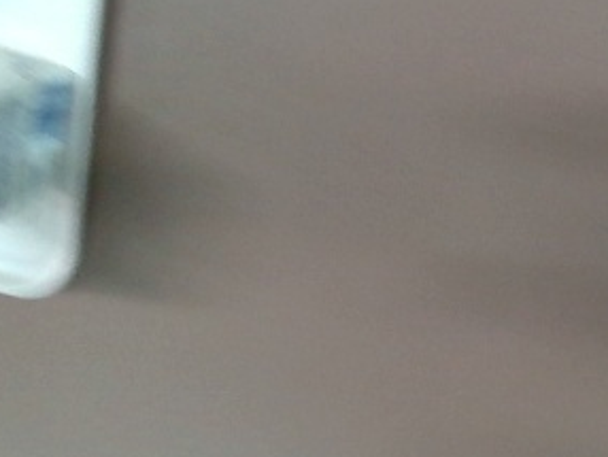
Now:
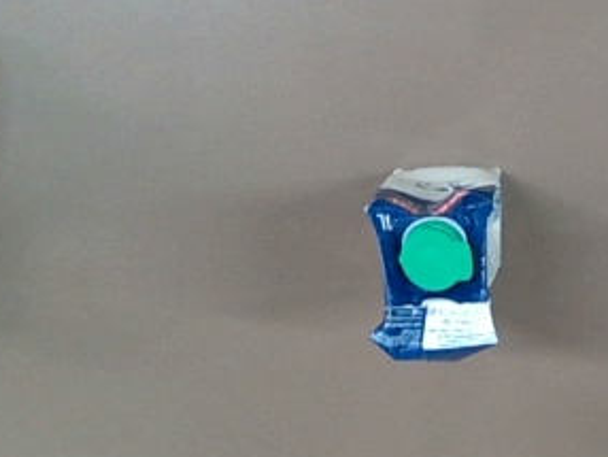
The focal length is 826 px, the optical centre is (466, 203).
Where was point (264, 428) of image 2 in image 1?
[487, 418]
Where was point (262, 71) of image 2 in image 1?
out of view
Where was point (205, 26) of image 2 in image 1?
out of view
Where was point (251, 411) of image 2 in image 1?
[472, 398]
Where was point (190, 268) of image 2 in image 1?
[402, 223]
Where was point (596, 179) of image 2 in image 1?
out of view
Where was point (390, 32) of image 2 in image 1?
out of view
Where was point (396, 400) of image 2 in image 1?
out of view
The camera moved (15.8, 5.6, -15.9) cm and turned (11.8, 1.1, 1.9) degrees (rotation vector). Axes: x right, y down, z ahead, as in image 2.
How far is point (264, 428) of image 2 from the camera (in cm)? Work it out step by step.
In image 1: (487, 418)
Lens distortion: small
With the camera's turn undone = (487, 418) rotated by (-11.8, -1.1, -1.9) degrees = (483, 612)
Parallax in x = 483 − 264 = 219 px
Pixels from centre = 483 − 466 = 17 px
Depth = (focal length × move right − pixels from centre × move ahead) / parallax = (826 × 15.8 − 17 × (-15.9)) / 219 = (13050.8 − (-270.3)) / 219 = 13321.1 / 219 = 60.8 cm
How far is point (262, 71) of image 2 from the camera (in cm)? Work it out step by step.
In image 1: out of view, so can't triangulate
Depth by eye ≈ 57.2 cm
